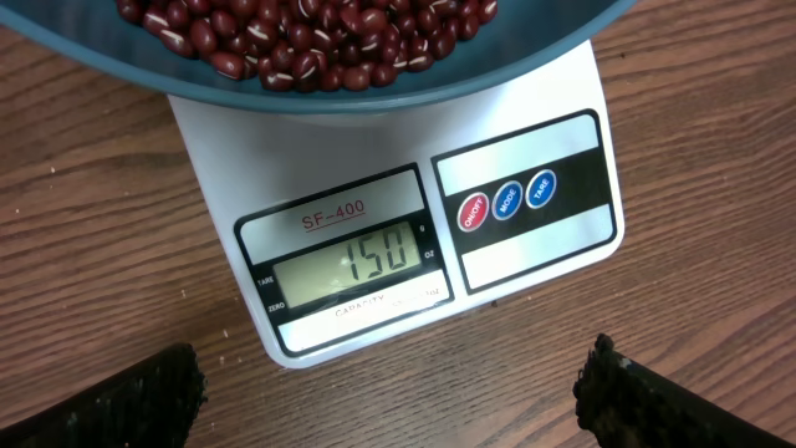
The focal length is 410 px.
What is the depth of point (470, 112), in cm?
14.7
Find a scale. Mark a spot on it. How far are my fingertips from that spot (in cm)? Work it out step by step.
Where the fingertips would meet: at (395, 368), depth ≈ 9.5 cm
Scale: at (396, 215), depth ≈ 14.8 cm
Forward = object depth - fingertip depth = 14.8 - 9.5 = 5.3 cm
Right of the fingertips ≈ 0.0 cm
Down from the fingertips ≈ -3.7 cm
Distance = √(forward² + right² + down²) = √(5.3² + 0.0² + (-3.7)²) = 6.5 cm
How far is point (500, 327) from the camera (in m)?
0.18
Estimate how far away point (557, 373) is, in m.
0.18
